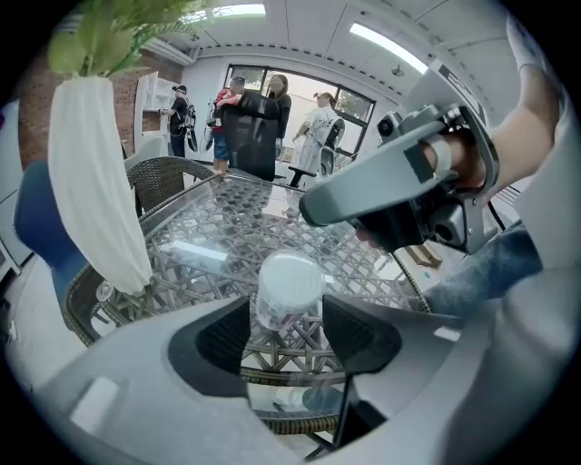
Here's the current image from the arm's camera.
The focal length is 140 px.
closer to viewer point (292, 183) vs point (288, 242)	point (288, 242)
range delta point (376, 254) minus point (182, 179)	-308 mm
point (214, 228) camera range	261 mm
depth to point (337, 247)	320 mm
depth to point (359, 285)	238 mm
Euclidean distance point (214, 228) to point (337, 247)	282 mm
